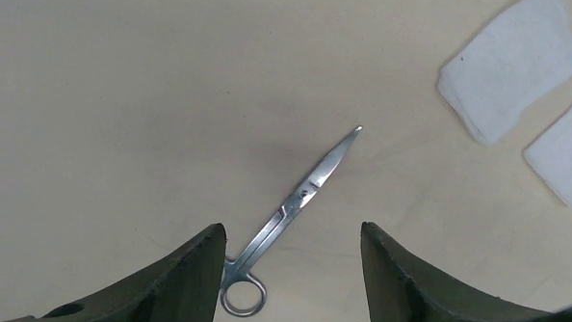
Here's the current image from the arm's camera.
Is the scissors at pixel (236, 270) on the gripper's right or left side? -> Left
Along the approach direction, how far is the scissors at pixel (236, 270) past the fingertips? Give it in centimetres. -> 2.2 cm
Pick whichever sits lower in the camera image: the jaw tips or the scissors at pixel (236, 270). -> The scissors at pixel (236, 270)
